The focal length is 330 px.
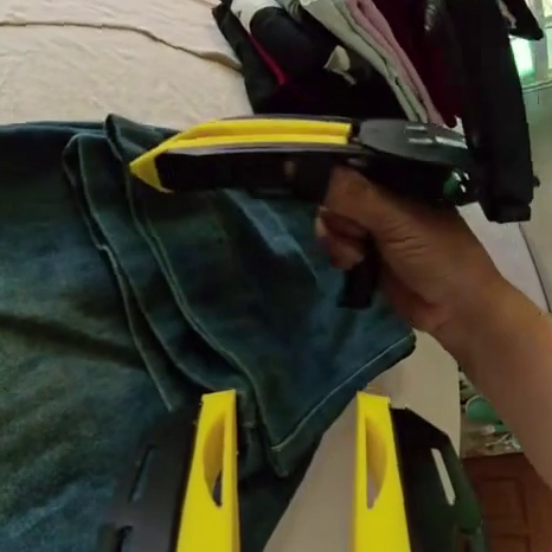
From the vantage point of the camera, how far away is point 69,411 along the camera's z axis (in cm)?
12.7

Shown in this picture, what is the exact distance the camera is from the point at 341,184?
165mm

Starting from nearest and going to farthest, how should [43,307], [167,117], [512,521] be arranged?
[43,307] < [167,117] < [512,521]

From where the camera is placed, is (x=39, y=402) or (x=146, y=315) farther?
(x=146, y=315)

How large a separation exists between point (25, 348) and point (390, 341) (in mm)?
289

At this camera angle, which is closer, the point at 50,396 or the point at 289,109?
the point at 50,396

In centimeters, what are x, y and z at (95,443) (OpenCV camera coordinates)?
(-8.6, 7.0, 12.7)

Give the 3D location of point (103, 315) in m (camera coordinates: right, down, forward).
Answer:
(-0.090, 0.015, 0.163)

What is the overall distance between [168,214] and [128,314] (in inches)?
2.96

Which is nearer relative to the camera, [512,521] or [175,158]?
[175,158]

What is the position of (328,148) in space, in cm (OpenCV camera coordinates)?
(2.4, -6.2, 16.0)

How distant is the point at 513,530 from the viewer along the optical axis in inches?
35.67

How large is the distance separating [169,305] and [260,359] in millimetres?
65

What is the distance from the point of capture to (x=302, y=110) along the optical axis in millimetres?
401

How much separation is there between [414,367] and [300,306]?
0.796 feet

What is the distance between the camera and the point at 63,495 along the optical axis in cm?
10.5

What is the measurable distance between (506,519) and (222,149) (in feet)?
5.402

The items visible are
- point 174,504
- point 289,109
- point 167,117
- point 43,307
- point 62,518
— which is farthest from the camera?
point 289,109

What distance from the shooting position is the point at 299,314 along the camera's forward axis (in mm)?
256

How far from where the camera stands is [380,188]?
6.53 inches

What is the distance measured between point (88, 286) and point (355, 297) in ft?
0.517

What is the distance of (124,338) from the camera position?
0.166 meters

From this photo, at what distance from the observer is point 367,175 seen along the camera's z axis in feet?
0.542
